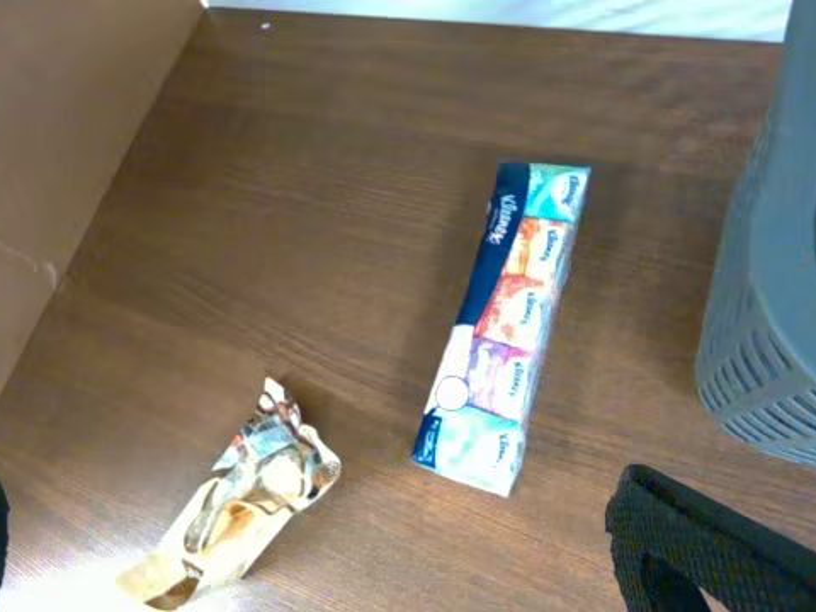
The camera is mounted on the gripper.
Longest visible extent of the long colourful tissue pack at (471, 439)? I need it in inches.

Best guess, 10.4 inches.

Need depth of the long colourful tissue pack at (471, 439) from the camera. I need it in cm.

40.1 centimeters or so.

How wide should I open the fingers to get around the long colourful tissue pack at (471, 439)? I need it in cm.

The long colourful tissue pack at (471, 439): about 6.8 centimeters.

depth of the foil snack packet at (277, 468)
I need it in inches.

It's 17.7 inches away.

